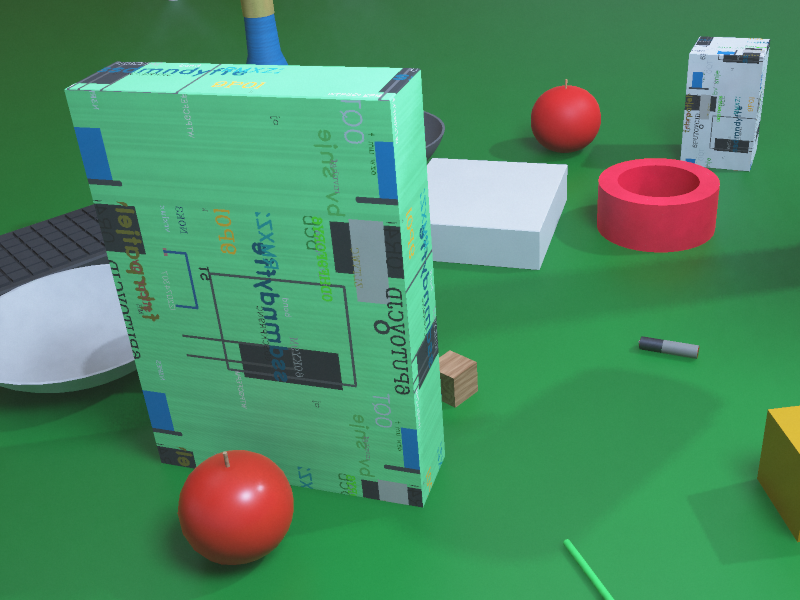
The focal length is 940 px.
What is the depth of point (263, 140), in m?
0.50
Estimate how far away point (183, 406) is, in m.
0.62
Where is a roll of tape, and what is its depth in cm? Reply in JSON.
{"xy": [657, 214], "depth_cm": 85.3}
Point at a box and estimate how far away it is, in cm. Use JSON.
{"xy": [724, 102], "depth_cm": 98.8}
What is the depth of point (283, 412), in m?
0.60
